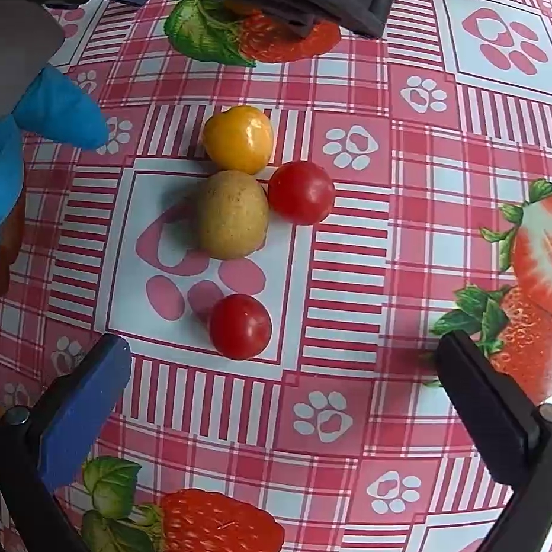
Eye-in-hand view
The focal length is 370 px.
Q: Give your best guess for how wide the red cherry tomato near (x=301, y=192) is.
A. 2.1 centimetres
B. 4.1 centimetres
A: A
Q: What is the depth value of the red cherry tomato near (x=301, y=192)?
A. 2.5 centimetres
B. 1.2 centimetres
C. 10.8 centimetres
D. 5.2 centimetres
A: C
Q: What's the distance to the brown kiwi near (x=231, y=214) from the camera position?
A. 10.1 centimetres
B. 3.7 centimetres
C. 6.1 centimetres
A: A
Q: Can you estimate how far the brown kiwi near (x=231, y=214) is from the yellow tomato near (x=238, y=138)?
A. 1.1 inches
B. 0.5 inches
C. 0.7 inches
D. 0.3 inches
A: A
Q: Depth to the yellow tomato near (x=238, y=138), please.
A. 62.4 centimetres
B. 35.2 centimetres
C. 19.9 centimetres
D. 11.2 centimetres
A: D
